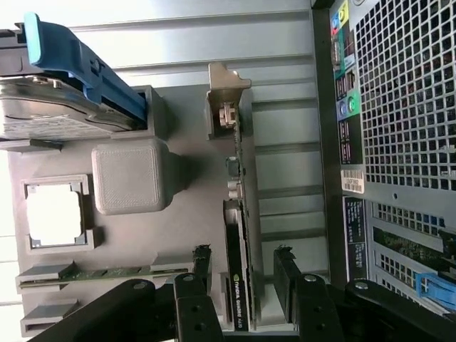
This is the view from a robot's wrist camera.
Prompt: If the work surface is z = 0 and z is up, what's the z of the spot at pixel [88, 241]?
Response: Its height is 2.0 centimetres.

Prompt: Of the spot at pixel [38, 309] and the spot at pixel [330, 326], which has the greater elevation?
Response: It's the spot at pixel [330, 326].

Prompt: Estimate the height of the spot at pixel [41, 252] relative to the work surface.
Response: It's 2.1 centimetres up.

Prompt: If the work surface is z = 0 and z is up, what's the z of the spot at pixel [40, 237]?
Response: It's 2.3 centimetres up.

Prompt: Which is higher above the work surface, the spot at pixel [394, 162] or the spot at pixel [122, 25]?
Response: It's the spot at pixel [394, 162].

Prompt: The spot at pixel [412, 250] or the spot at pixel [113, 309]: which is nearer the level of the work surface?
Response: It's the spot at pixel [412, 250].

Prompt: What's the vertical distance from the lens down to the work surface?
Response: The camera is at 25.6 centimetres.

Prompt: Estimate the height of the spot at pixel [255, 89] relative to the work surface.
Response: Its height is 0.0 centimetres.

